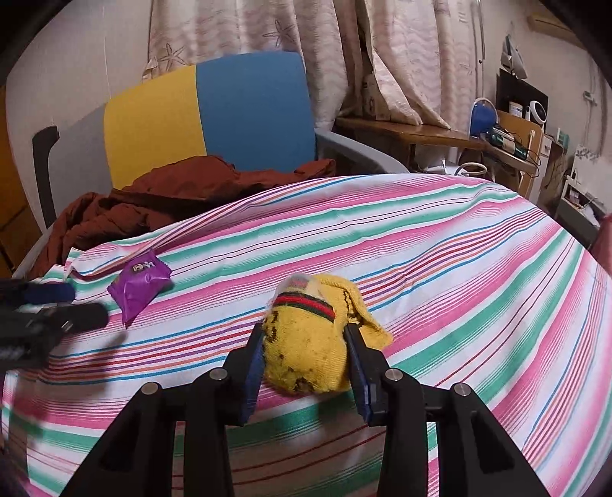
nearer the camera? the spot at pixel column 140, row 288 or the spot at pixel column 381, row 235

spot at pixel column 140, row 288

nearer the camera? the spot at pixel column 202, row 334 or the spot at pixel column 177, row 414

spot at pixel column 177, row 414

nearer the camera? the spot at pixel column 262, row 330 or the spot at pixel column 372, row 304

spot at pixel column 262, row 330

In the actual world, the spot at pixel column 372, row 304 is how far from the spot at pixel column 140, row 288? Use centimeters.

18.2

From this vantage point, how far off is the spot at pixel column 206, row 338? Use centimeters.

14.7

Give the 3D distance separating the spot at pixel column 206, row 338 and the spot at pixel column 202, row 334. Use centimeters.

0.5

